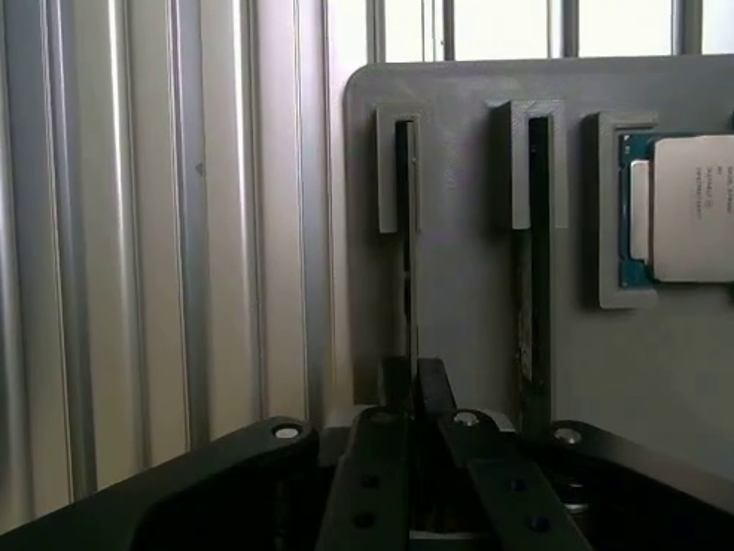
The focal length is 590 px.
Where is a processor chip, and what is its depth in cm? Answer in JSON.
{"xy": [716, 183], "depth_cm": 16.5}
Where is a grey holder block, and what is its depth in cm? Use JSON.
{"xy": [615, 298], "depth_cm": 17.1}
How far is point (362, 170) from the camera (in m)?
0.183
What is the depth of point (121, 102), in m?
0.190
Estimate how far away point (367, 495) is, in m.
0.083
